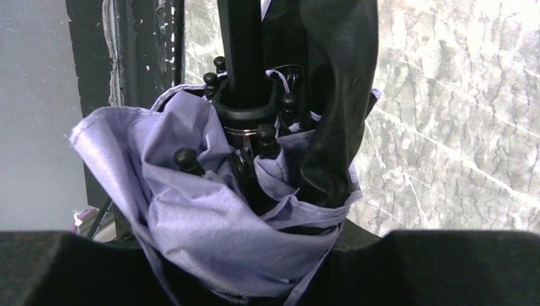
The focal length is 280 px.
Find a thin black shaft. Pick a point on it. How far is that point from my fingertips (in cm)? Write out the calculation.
Where the fingertips would meet: pixel (264, 186), depth ≈ 14.9 cm
Thin black shaft: pixel (241, 22), depth ≈ 7.0 cm
Forward = object depth − fingertip depth = 7.0 − 14.9 = -7.9 cm
Right of the fingertips ≈ -0.3 cm
Down from the fingertips ≈ -5.1 cm
Distance = √(forward² + right² + down²) = √((-7.9)² + (-0.3)² + (-5.1)²) = 9.4 cm
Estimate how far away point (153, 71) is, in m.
0.267
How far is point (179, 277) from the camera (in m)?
0.063
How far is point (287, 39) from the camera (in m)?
0.081
